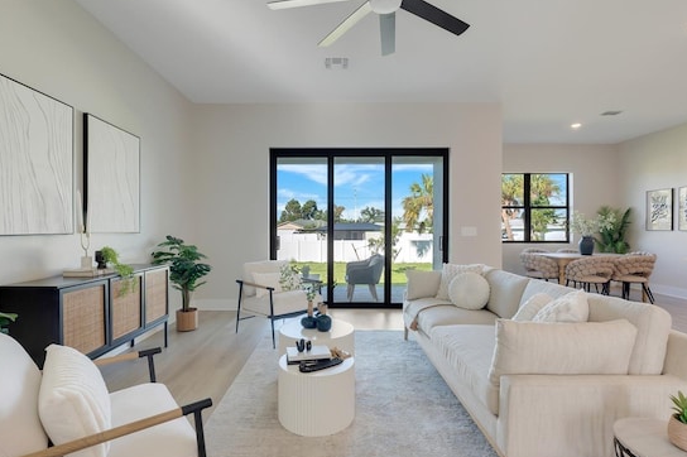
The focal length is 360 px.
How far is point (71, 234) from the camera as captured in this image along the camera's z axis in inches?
111

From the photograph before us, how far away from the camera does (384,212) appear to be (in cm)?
534

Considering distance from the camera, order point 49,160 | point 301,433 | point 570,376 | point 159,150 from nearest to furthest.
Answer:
point 570,376, point 301,433, point 49,160, point 159,150

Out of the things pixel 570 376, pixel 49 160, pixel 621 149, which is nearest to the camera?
pixel 570 376

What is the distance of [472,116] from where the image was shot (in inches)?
205

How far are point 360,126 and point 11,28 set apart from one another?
3741mm

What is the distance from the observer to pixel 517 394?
4.88 feet

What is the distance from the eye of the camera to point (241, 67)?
4033 mm

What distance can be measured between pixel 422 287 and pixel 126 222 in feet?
9.95

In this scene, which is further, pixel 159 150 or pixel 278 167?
pixel 278 167

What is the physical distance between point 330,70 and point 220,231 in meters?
2.67

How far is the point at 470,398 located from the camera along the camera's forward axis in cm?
194

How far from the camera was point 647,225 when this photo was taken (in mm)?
6993

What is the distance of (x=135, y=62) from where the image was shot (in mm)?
3756

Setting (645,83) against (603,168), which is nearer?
(645,83)

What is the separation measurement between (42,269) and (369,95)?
13.2 ft

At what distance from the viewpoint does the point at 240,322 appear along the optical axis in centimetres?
444

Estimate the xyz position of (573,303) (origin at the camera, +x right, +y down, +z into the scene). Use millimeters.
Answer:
(1177, 386, 1853)

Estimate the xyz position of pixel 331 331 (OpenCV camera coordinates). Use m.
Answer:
(-0.09, 0.80, 2.76)

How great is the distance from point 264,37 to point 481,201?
11.6ft

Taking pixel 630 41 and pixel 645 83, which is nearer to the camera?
pixel 630 41

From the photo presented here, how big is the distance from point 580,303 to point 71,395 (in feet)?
7.27

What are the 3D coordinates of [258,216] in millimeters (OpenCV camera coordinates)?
(-1236, -168, 5182)
